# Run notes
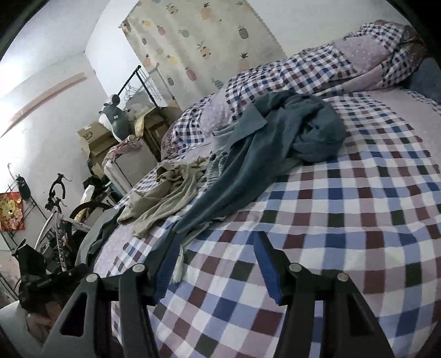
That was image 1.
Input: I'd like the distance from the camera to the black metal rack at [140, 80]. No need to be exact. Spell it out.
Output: One thousand two hundred forty-six millimetres
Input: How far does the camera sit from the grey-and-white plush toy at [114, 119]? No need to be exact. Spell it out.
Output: One thousand three hundred seventy millimetres
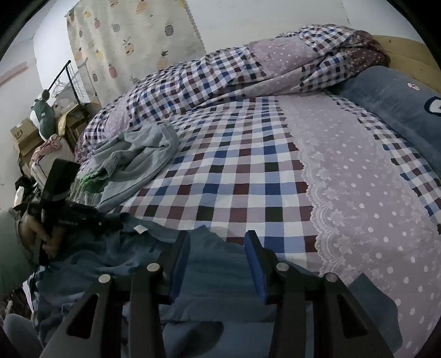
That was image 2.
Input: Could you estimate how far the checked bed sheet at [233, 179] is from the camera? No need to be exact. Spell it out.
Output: Two hundred eighty-three millimetres
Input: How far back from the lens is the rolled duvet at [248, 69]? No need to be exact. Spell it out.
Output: Five hundred eight millimetres
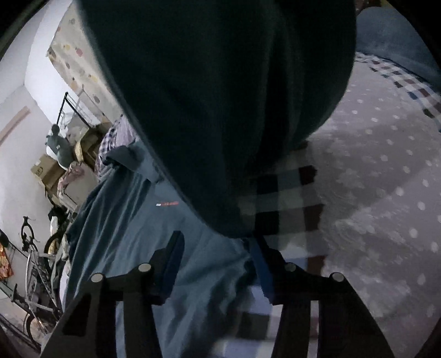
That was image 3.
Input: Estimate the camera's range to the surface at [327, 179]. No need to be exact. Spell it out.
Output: One hundred thirty millimetres
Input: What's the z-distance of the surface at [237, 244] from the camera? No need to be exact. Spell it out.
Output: One hundred forty-four millimetres
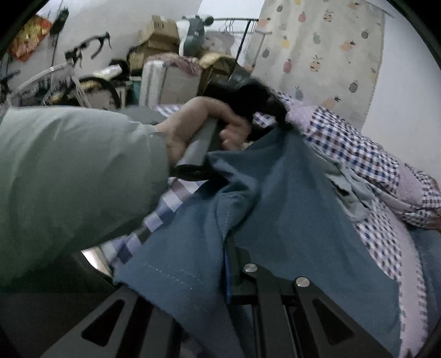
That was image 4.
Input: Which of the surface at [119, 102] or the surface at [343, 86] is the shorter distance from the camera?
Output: The surface at [343, 86]
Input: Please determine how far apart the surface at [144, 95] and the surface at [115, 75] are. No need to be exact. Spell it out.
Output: Three hundred ninety-three millimetres
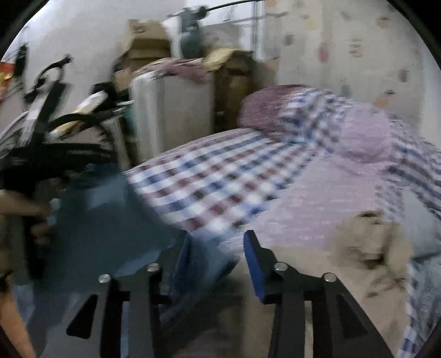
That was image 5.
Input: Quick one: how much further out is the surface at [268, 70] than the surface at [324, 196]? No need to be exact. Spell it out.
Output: Five hundred seventy-seven millimetres
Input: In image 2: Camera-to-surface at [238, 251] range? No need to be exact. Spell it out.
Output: One hundred seventy-four millimetres
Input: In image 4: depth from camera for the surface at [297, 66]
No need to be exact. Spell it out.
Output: One thousand three millimetres
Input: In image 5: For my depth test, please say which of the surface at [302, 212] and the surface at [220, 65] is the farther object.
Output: The surface at [220, 65]
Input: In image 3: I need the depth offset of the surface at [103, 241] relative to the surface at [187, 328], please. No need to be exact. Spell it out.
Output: One hundred forty millimetres
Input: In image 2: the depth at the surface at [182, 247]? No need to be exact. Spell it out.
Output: Ninety-six millimetres
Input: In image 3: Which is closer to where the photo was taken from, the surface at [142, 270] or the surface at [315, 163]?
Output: The surface at [142, 270]
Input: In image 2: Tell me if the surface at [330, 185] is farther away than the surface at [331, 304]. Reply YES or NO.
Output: YES
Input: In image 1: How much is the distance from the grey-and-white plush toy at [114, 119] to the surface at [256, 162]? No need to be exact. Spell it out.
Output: One thousand six hundred eighty-two millimetres
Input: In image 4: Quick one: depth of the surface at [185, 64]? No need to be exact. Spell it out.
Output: Nine hundred eighty-six millimetres
